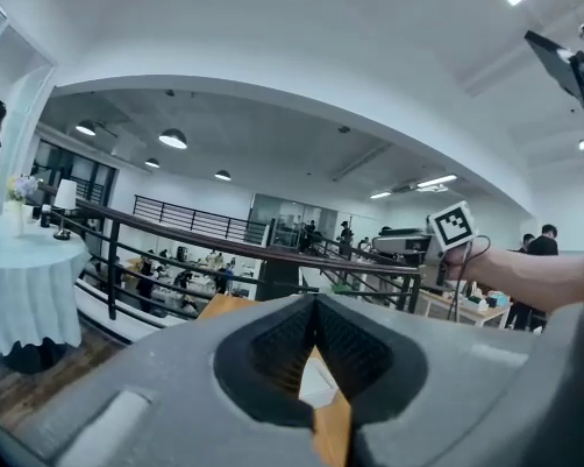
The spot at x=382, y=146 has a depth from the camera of 339.5 centimetres.
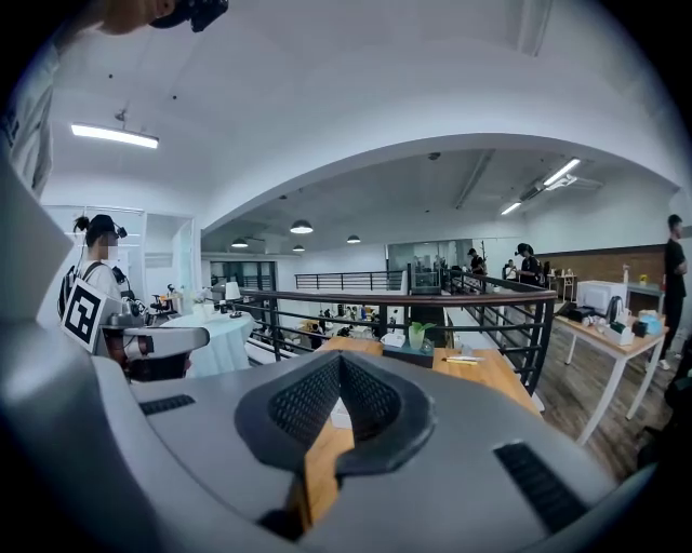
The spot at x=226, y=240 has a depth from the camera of 504.8 centimetres.
